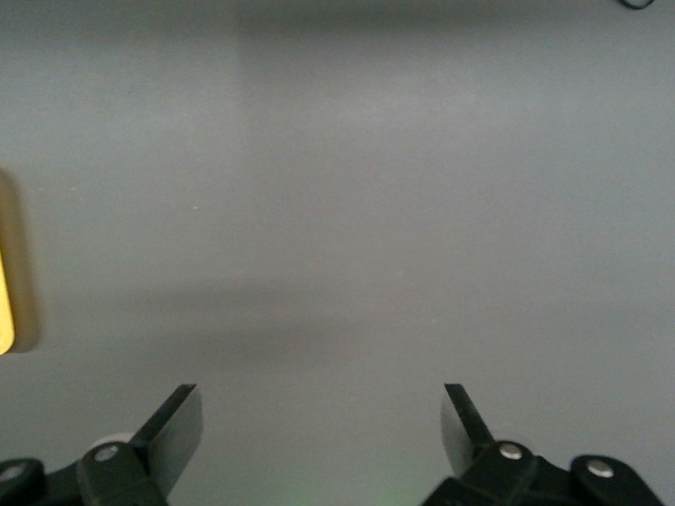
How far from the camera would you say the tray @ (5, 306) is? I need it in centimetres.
Estimated at 54.6 cm.
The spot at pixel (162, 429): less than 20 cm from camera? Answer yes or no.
Yes.
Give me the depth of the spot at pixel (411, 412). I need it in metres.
0.614 m.
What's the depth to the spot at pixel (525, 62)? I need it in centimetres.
Around 51.6 cm.
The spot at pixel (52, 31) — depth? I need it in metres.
The depth is 0.505 m.
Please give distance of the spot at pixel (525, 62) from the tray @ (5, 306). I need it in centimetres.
My estimate is 75.7 cm.
